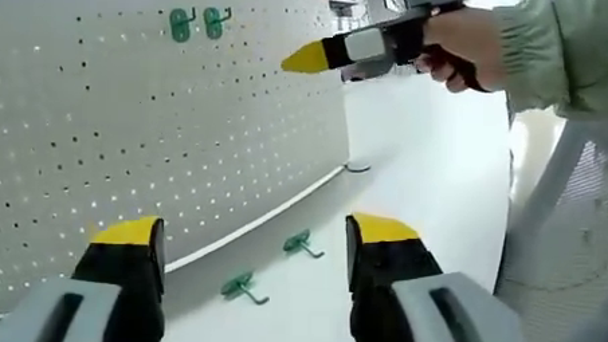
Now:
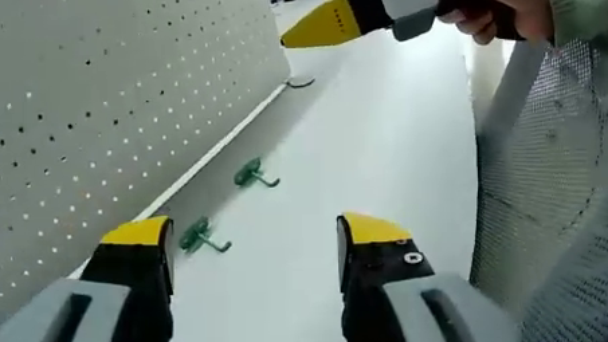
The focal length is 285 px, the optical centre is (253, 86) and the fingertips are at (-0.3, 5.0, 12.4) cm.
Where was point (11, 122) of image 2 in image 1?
[67, 130]
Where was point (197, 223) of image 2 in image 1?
[240, 276]
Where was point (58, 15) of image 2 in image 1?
[152, 64]
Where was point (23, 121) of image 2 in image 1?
[79, 132]
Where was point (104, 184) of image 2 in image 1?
[138, 212]
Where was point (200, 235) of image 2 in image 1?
[242, 286]
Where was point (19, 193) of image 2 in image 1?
[54, 194]
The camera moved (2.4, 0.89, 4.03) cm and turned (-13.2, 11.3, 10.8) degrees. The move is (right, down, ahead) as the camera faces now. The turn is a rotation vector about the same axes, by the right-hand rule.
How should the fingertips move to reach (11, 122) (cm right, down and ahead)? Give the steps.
Match in image 1: (67, 130)
Lens distortion: too large to triangulate
Estimated depth ≈ 20.4 cm
Right of the camera ≈ -23.9 cm
Down from the camera ≈ 3.6 cm
From the fingertips = (right, down, depth) - fingertips = (-23.9, 3.6, 20.4) - (-0.3, 5.0, 12.4) = (-23.6, -1.4, 8.0) cm
Between the fingers? no
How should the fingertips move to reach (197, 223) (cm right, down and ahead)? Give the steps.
Match in image 1: (240, 276)
Lens distortion: too large to triangulate
Estimated depth ≈ 27.1 cm
Right of the camera ≈ -5.9 cm
Down from the camera ≈ 14.4 cm
From the fingertips = (right, down, depth) - fingertips = (-5.9, 14.4, 27.1) - (-0.3, 5.0, 12.4) = (-5.6, 9.4, 14.7) cm
Between the fingers? no
